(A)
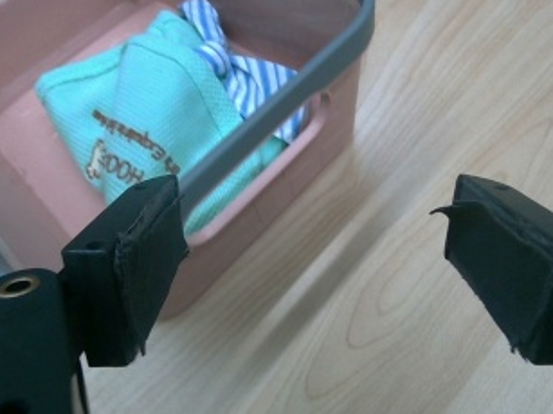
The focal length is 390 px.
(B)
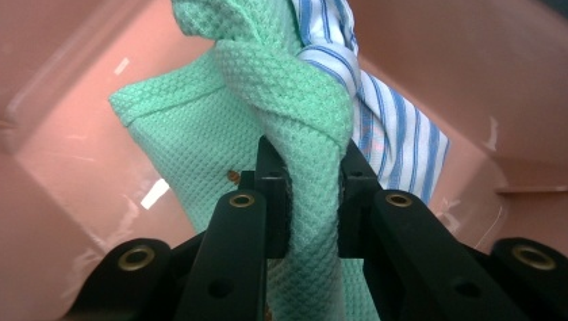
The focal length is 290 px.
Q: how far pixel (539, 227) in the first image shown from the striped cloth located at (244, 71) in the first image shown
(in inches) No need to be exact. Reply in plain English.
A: A string stretched from pixel (539, 227) in the first image shown to the striped cloth located at (244, 71) in the first image shown would measure 8 inches.
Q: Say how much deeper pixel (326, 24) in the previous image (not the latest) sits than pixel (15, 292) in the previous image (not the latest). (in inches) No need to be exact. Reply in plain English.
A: Subtracting the depth of pixel (15, 292) in the previous image (not the latest) from that of pixel (326, 24) in the previous image (not the latest) gives 6 inches.
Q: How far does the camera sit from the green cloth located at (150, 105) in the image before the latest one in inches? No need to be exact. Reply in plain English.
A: Along the camera's viewing axis, the green cloth located at (150, 105) in the image before the latest one is 8 inches out.
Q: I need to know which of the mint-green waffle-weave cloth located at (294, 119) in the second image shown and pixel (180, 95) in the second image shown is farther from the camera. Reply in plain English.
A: Of the two, the mint-green waffle-weave cloth located at (294, 119) in the second image shown and pixel (180, 95) in the second image shown, the farther is pixel (180, 95) in the second image shown.
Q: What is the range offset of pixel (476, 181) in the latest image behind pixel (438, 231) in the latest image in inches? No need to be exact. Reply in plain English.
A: How much farther pixel (476, 181) in the latest image is than pixel (438, 231) in the latest image from the camera: 3 inches.
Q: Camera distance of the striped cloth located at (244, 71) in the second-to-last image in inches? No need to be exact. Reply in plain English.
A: The camera sees the striped cloth located at (244, 71) in the second-to-last image at a depth of 10 inches.
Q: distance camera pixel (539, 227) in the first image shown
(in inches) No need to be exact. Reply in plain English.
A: The distance from the camera to pixel (539, 227) in the first image shown is 3 inches.
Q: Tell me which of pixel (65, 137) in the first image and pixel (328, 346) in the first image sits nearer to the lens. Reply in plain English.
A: Of pixel (328, 346) in the first image and pixel (65, 137) in the first image, the one nearer the lens is pixel (328, 346) in the first image.
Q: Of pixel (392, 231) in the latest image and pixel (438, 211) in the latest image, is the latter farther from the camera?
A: yes
